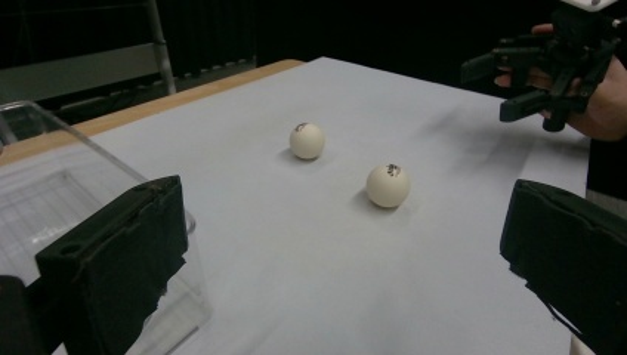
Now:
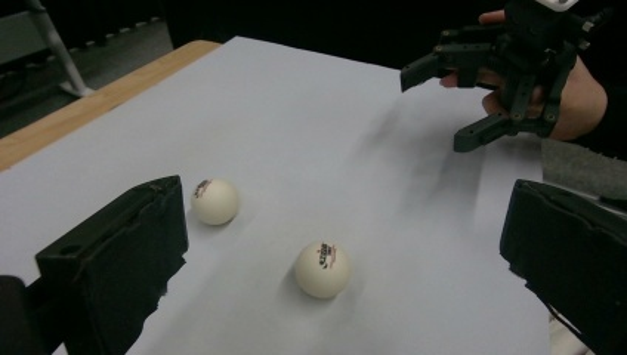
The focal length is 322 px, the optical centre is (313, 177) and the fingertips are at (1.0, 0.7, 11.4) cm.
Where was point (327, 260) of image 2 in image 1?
[393, 171]
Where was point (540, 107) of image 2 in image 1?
[580, 92]
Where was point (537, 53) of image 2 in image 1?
[578, 51]
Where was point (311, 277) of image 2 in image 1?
[379, 183]
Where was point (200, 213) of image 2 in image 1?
[295, 147]
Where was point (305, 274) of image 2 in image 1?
[374, 182]
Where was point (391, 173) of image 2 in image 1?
[446, 149]
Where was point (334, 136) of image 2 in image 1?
[400, 123]
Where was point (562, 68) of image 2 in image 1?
[599, 62]
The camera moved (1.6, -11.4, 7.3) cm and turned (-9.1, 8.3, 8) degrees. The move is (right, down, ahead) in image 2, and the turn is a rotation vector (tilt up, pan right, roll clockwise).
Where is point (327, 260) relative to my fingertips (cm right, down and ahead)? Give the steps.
Match in image 1: (393, 171)
Lens distortion: small
With the camera's turn undone = (393, 171) rotated by (9.1, -8.3, -8) degrees = (341, 112)
Disparity in y = 112 - 260 = -148 px
Pixels from centre = 112 - 177 = -65 px
Depth = (focal length × move down - pixels from centre × move ahead) / disparity = (322 × (-11.4) - (-65) × 7.3) / (-148) = (-3670.8 - (-474.5)) / (-148) = -3196.3 / (-148) = 21.6 cm
Right of the camera = (x - centre x) × depth / focal length = (327 - 313) × 21.6 / 322 = 0.9 cm
Down from the camera = (y - centre y) × depth / focal length = (260 - 177) × 21.6 / 322 = 5.6 cm
From the fingertips = (right, down, depth) - fingertips = (0.9, 5.6, 21.6) - (1.0, 0.7, 11.4) = (-0.1, 4.9, 10.2) cm
Would the fingertips close on that exact spot? no
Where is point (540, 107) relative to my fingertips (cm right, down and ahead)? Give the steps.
Match in image 1: (580, 92)
Lens distortion: small
With the camera's turn undone = (580, 92) rotated by (9.1, -8.3, -8) degrees = (506, 14)
Disparity in y = 14 - 107 = -93 px
Pixels from centre = 14 - 177 = -163 px
Depth = (focal length × move down - pixels from centre × move ahead) / disparity = (322 × (-11.4) - (-163) × 7.3) / (-93) = (-3670.8 - (-1189.9)) / (-93) = -2480.9 / (-93) = 26.7 cm
Right of the camera ≈ 19.0 cm
Down from the camera ≈ -5.9 cm
From the fingertips = (right, down, depth) - fingertips = (19.0, -5.9, 26.7) - (1.0, 0.7, 11.4) = (18.0, -6.6, 15.3) cm
Would the fingertips close on that exact spot? no
